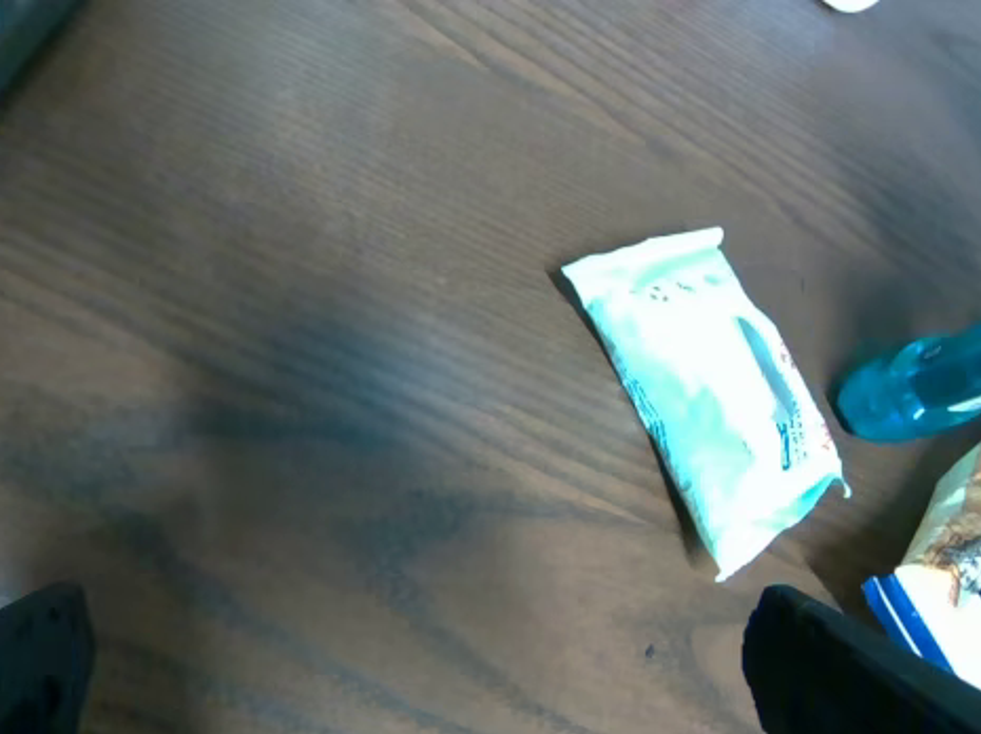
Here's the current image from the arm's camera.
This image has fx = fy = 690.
Prompt: Should the end effector go left or right so it's aligned with the white wipes pack located at (697, 351)?
Response: right

Prompt: How deep is the white wipes pack located at (697, 351) relative to the fingertips, in the gripper's pointing direction (centimetres)?
Response: 15.1

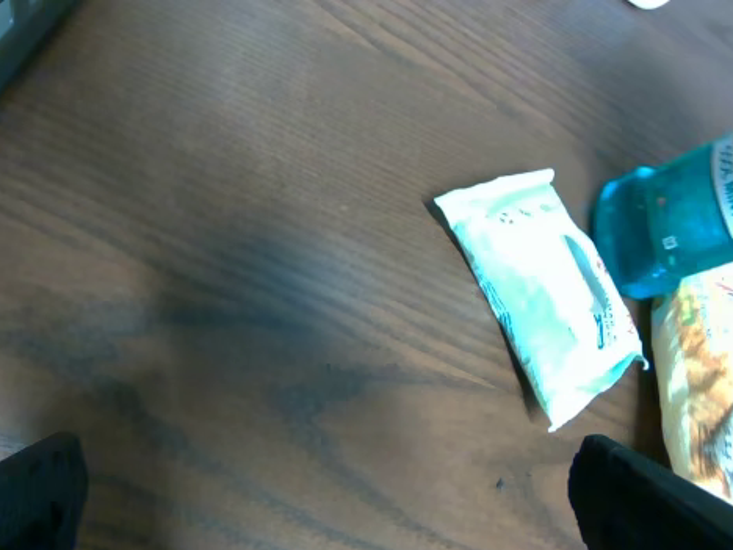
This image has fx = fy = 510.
Prompt: Should the end effector go left or right so it's aligned with the teal mouthwash bottle located at (708, 210)?
Response: right

Prompt: How deep is the white wipes pack located at (545, 282) relative to the fingertips, in the gripper's pointing direction (centimetres)?
Response: 14.2

